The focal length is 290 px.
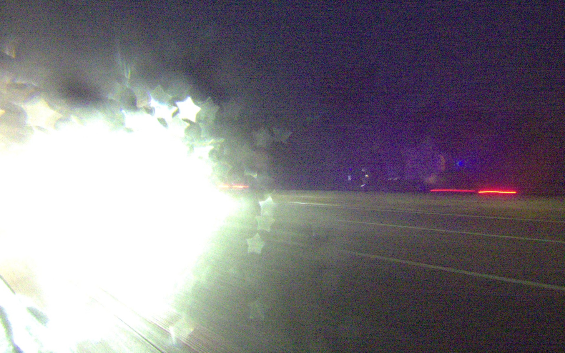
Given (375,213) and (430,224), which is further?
(375,213)

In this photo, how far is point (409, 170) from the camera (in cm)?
3921

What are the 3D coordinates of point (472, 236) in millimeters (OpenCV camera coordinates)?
(4844, 1474, 7324)

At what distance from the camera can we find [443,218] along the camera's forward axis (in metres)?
9.99

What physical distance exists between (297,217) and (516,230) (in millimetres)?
6572

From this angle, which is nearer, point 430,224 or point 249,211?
point 430,224

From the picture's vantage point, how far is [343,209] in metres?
13.8

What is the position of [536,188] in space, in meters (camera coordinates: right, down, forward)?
(11.01, 0.53, 12.48)

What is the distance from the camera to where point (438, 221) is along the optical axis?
945 centimetres

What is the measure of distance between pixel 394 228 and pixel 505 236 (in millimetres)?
2592

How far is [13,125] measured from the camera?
3.50 m

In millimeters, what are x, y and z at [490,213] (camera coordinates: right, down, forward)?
(8023, 1407, 11091)

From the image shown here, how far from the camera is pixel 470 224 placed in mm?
8867

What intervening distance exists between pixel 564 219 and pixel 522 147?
44.5 m

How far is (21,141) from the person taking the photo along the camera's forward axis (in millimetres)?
3382

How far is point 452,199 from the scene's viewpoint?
1217cm

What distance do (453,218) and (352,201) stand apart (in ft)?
18.0

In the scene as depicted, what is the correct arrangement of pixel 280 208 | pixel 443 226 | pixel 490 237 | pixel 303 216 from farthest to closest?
pixel 280 208
pixel 303 216
pixel 443 226
pixel 490 237

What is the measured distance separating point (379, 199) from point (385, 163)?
6532 centimetres

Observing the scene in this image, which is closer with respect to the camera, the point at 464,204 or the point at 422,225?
the point at 422,225

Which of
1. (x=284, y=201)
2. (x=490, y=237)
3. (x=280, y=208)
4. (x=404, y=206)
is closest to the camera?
(x=490, y=237)

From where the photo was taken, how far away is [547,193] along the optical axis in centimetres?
1230

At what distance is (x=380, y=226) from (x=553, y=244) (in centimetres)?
383
